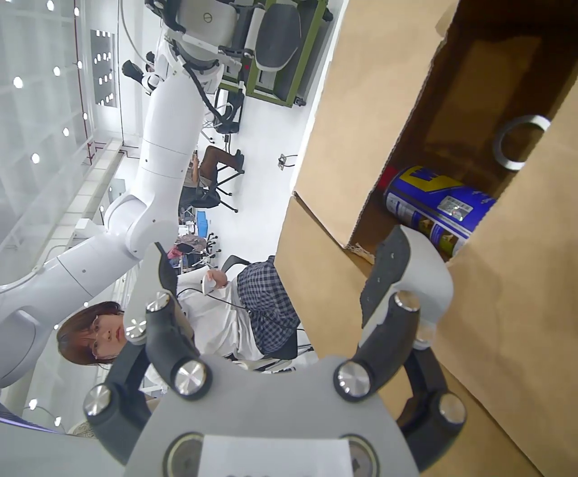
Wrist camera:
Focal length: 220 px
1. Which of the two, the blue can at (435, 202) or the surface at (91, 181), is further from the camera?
surface at (91, 181)
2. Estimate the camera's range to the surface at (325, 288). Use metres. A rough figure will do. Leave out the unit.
0.21
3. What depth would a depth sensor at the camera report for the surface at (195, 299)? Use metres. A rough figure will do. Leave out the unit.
0.87
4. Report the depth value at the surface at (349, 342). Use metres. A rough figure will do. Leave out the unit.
0.18
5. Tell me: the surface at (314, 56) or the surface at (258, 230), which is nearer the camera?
surface at (314, 56)
